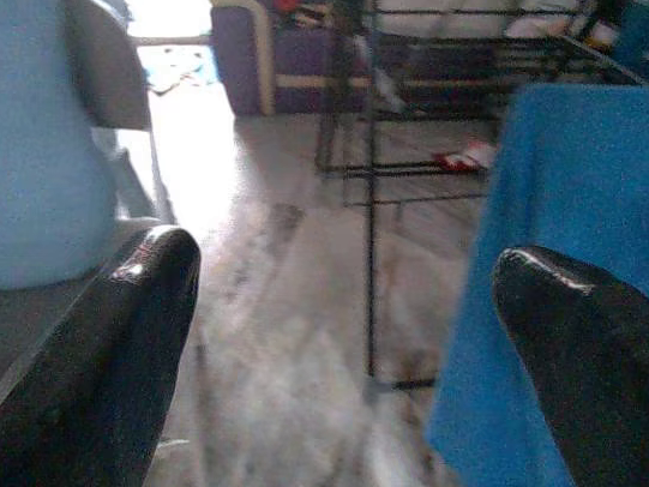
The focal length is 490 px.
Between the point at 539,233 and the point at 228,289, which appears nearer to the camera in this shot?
the point at 539,233

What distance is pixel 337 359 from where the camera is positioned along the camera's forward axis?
107.9 centimetres

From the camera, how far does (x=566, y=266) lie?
0.084 metres

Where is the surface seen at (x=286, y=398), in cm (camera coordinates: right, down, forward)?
(-7.7, 31.3, 100.2)

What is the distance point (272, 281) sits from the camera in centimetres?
126.0

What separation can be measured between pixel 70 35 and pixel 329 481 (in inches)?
31.88

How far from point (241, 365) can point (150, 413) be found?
1024mm

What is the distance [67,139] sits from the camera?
596 millimetres

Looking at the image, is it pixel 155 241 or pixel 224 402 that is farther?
pixel 224 402

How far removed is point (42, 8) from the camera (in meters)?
0.551

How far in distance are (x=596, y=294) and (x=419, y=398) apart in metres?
0.993

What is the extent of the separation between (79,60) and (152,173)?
6.75 inches

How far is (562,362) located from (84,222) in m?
0.662

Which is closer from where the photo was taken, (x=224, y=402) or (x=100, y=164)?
(x=100, y=164)

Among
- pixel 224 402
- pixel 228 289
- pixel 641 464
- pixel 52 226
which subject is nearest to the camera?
pixel 641 464

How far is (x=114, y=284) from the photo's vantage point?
0.074 m

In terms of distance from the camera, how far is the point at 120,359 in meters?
0.065

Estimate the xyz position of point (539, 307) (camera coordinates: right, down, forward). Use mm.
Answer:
(38, 11, 86)

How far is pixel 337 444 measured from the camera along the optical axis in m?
0.932

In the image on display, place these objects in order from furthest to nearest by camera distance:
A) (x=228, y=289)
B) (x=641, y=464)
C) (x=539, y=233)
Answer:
(x=228, y=289) > (x=539, y=233) > (x=641, y=464)

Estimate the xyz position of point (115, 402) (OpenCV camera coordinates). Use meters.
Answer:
(-0.027, 0.021, 0.064)

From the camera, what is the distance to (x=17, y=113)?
1.857 feet

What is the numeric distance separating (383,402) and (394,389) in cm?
3.6
